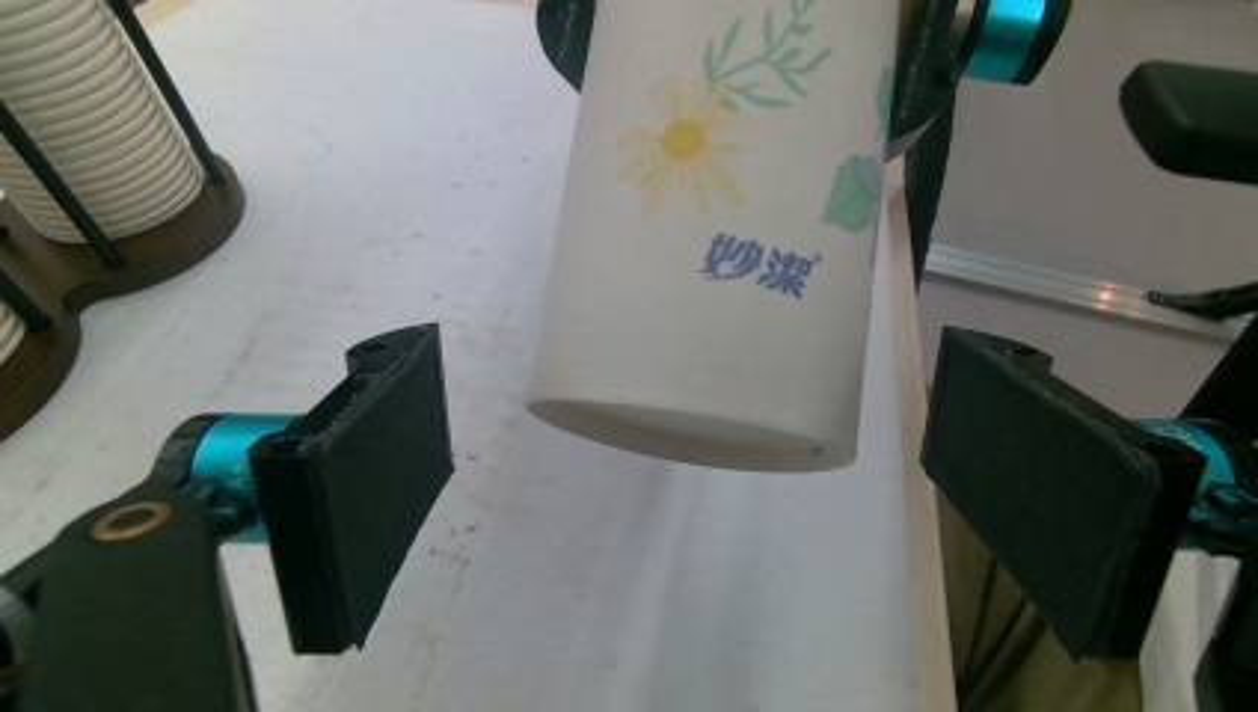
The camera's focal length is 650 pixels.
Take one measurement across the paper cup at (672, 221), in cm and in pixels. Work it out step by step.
Physical size ≈ 4.8 cm
Edge pixels: (562, 210), (872, 241)
Size in the image = √((872 − 562)² + (241 − 210)²) = 312 px
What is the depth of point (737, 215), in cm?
8.9
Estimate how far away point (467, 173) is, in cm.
34.4
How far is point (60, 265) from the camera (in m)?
0.276
